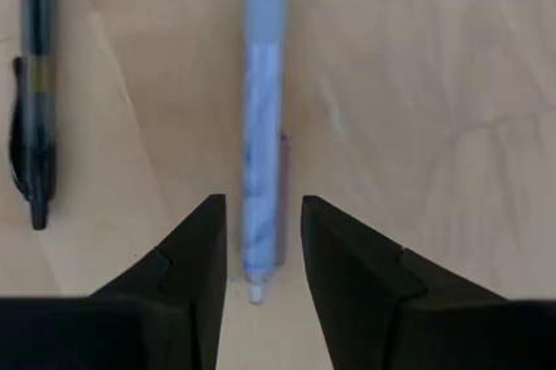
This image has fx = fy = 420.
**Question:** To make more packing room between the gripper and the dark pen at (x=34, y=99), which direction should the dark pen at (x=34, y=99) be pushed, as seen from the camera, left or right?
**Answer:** left

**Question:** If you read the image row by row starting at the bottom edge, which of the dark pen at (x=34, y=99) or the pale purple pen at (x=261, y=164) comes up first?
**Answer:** the pale purple pen

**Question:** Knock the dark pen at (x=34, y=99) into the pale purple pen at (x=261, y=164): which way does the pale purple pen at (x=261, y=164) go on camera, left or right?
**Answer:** right

